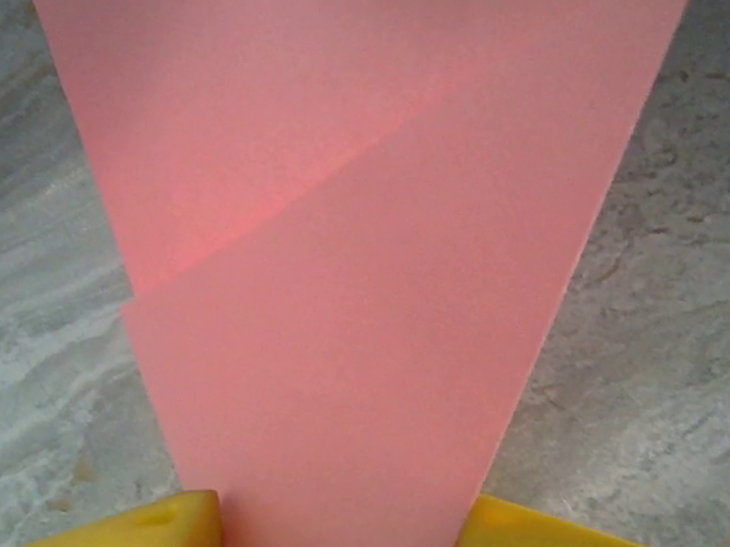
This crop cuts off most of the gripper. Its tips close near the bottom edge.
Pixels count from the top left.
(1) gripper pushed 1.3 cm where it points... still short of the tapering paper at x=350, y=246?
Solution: yes
